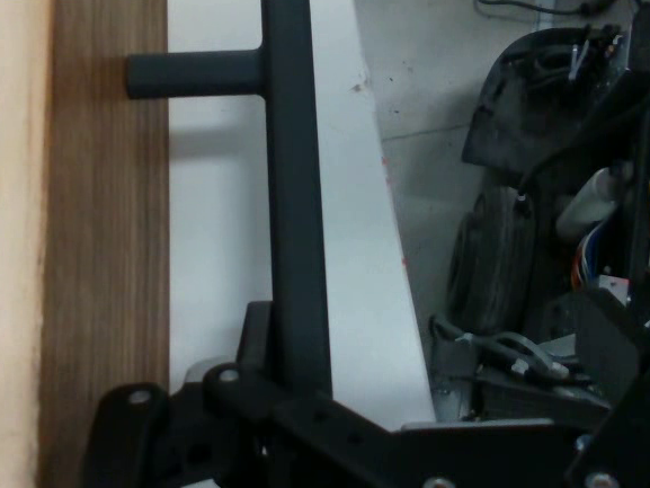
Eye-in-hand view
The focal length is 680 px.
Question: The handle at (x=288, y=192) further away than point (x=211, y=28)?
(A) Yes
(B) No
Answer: B

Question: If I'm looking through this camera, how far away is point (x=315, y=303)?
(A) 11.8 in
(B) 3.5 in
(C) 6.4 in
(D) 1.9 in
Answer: C

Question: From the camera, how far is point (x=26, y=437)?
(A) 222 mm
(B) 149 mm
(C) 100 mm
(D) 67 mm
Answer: C

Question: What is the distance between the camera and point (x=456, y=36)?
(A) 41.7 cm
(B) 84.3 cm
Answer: B

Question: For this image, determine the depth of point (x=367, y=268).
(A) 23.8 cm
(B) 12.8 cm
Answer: A

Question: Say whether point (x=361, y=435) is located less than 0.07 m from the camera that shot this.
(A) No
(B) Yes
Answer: A

